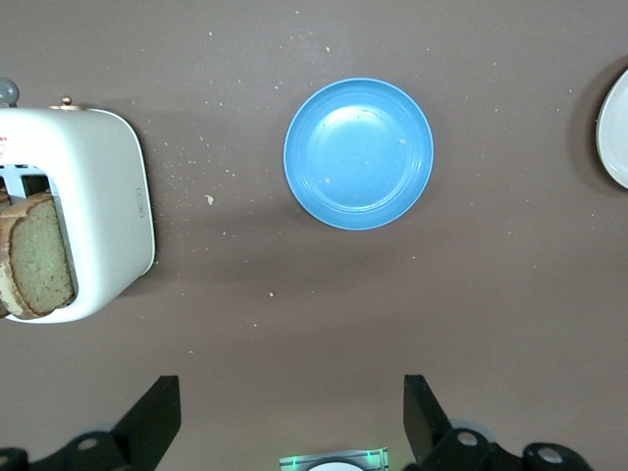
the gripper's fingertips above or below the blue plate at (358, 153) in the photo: below
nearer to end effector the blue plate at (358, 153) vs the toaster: the toaster
